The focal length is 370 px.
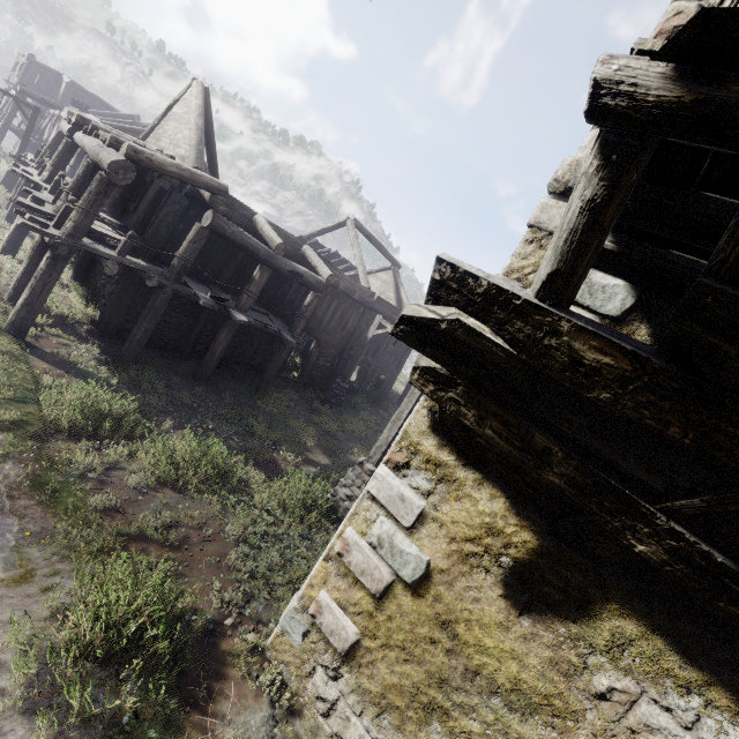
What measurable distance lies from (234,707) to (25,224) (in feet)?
32.7

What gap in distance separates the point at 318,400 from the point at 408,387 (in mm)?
9186

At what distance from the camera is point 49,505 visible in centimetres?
525

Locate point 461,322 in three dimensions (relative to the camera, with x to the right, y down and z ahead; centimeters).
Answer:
(72, -37, 289)

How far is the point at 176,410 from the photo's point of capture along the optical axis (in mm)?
10070

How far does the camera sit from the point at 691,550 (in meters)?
2.54

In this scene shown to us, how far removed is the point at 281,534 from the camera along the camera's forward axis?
7.18 m

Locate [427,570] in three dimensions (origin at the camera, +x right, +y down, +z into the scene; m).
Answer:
(0.62, 2.15, 3.95)

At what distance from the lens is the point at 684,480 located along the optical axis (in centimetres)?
248

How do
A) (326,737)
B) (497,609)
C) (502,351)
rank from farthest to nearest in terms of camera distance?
(326,737) → (497,609) → (502,351)

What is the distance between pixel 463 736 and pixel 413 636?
919 millimetres

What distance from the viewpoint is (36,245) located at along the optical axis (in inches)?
403

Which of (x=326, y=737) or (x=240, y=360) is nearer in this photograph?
(x=326, y=737)

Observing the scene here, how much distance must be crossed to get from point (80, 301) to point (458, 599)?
14.9 meters

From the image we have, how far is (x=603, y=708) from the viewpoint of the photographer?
3.12 meters

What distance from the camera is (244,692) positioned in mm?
4316

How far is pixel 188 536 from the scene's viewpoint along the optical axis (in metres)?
6.07

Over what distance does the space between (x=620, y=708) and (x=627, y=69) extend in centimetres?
452

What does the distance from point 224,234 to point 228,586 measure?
29.8ft

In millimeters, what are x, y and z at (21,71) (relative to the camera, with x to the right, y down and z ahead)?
(-29870, -25610, 31703)

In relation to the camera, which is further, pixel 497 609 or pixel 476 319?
pixel 497 609

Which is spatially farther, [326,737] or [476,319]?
[326,737]

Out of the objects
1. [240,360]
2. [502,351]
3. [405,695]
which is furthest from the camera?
[240,360]
